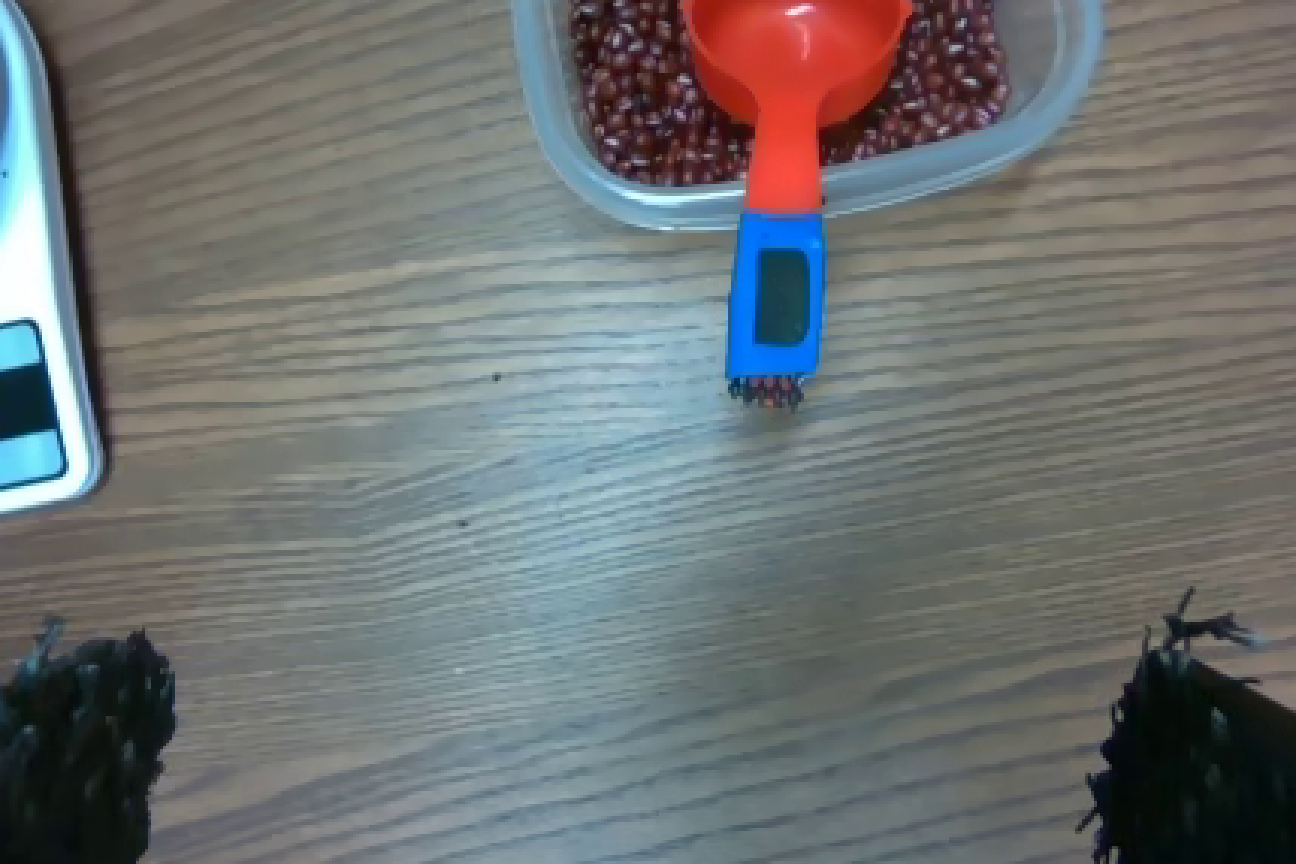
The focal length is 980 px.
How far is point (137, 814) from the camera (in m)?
0.090
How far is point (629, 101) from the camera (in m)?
0.308
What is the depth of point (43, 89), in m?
0.348
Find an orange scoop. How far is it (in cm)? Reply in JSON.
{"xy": [796, 4], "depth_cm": 31.7}
